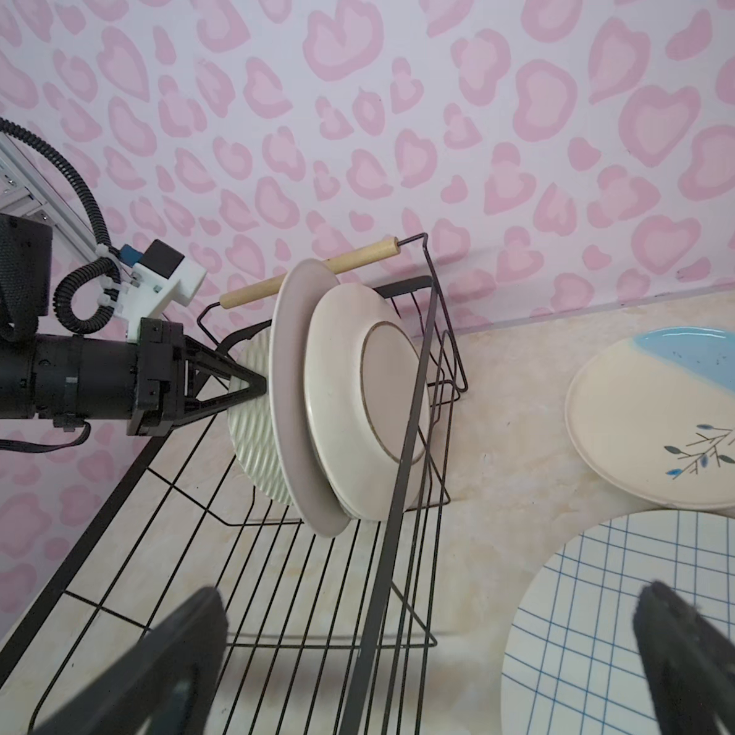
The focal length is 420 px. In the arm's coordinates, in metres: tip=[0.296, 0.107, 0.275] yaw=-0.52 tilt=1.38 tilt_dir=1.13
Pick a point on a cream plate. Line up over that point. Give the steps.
Cream plate: pixel (362, 353)
Going straight down, the gripper lands: below the image
Offset right in the image ~ -0.090 m
Offset up in the image ~ 0.246 m
Image right, in the arm's axes = (cos(yaw), sin(yaw)) = (cos(-0.52), sin(-0.52)) = (0.868, -0.497)
Image up, in the arm's axes = (-sin(yaw), cos(yaw)) = (0.497, 0.868)
Move = offset right * image right + offset up * image up = -0.090 * (0.868, -0.497) + 0.246 * (0.497, 0.868) = (0.044, 0.258) m
Goal = tip + move = (0.296, 0.107) + (0.044, 0.258) = (0.340, 0.365) m
Distance to move = sqrt(0.044**2 + 0.258**2) = 0.262 m
Lined up already (within 0.02 m)? 0.262 >= 0.02, so no
